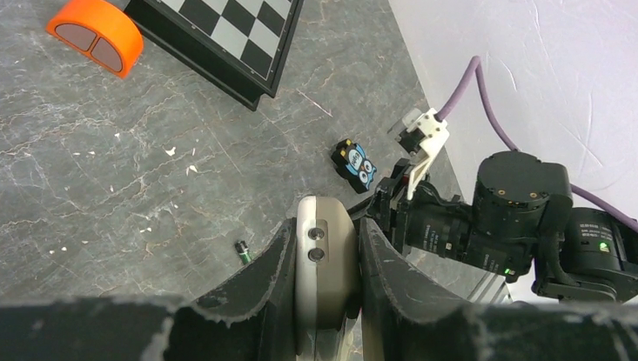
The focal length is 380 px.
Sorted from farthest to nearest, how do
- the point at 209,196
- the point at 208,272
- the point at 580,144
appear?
1. the point at 580,144
2. the point at 209,196
3. the point at 208,272

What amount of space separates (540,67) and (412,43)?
26.6cm

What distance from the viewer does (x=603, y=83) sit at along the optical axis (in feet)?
2.067

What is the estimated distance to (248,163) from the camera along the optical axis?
0.411 meters

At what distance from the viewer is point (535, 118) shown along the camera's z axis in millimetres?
705

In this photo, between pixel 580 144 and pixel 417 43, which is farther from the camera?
pixel 417 43

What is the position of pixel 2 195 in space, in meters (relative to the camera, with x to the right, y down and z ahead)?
(-0.211, 0.010, 0.258)

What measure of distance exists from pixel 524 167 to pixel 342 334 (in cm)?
23.9

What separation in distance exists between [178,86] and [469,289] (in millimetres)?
602

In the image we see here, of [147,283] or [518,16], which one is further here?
[518,16]

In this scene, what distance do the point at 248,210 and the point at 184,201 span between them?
69mm

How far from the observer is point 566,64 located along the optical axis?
0.660 meters

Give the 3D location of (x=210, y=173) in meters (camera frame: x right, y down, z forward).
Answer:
(-0.106, -0.007, 0.374)

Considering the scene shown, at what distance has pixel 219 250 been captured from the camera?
35.7cm

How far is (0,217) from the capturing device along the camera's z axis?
0.833 feet

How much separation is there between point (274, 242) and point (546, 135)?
745 millimetres

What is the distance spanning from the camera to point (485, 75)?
750 millimetres

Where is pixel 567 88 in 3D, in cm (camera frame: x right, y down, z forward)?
(45.7, -16.9, 66.5)

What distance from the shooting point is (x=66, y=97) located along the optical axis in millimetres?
303

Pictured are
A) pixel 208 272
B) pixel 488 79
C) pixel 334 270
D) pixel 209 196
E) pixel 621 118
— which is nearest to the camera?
pixel 334 270

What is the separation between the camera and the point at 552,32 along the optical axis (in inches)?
26.21

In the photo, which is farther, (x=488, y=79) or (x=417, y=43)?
(x=417, y=43)
